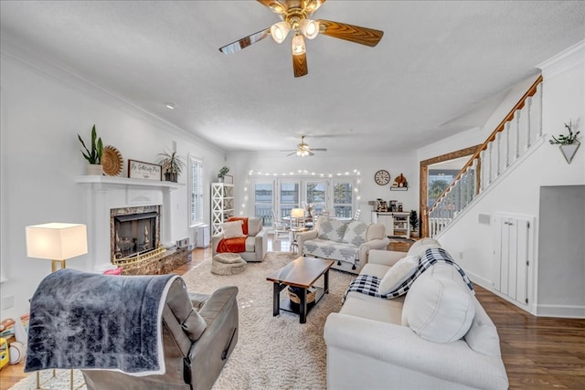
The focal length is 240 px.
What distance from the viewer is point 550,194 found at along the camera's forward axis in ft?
9.04

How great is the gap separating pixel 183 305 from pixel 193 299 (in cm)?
83

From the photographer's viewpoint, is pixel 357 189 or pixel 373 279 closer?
pixel 373 279

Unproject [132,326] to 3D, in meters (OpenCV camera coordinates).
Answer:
(-0.78, 0.64, 1.18)

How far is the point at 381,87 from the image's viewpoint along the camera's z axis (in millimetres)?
3088

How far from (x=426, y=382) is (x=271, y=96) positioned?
3296mm

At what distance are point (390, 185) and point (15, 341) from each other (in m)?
8.06

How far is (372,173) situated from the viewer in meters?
7.81

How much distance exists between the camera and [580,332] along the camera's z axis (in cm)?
248

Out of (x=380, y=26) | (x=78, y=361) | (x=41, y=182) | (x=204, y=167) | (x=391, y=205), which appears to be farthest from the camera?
(x=391, y=205)

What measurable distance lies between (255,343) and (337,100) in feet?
10.4

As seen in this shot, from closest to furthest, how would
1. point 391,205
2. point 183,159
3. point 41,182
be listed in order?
point 41,182 → point 183,159 → point 391,205

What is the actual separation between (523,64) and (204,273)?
16.6ft

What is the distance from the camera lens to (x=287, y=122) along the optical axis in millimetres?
4543

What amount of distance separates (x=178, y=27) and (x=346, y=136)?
165 inches

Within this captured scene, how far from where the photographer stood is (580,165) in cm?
237

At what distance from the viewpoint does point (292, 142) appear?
20.5 ft

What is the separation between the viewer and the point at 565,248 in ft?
9.16

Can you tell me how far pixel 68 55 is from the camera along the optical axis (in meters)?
2.44

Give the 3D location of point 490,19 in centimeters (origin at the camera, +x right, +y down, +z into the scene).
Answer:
(155, -138, 191)

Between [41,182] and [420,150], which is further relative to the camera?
[420,150]

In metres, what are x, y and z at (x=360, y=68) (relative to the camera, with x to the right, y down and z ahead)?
(0.73, -1.37, 2.62)
